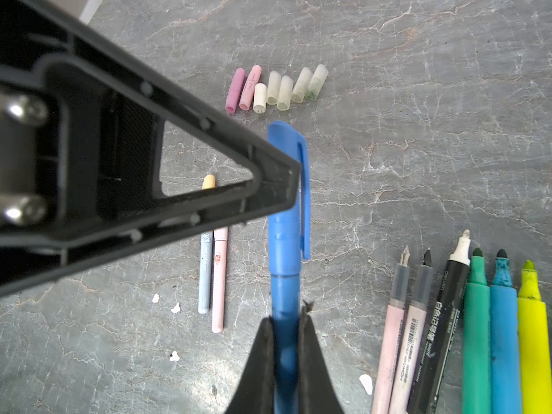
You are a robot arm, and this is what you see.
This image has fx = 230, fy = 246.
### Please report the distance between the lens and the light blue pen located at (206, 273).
Around 24.2 cm

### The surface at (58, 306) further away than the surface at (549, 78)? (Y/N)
Y

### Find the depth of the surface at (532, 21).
Around 21.2 cm

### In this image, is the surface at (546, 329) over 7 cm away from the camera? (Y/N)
Y

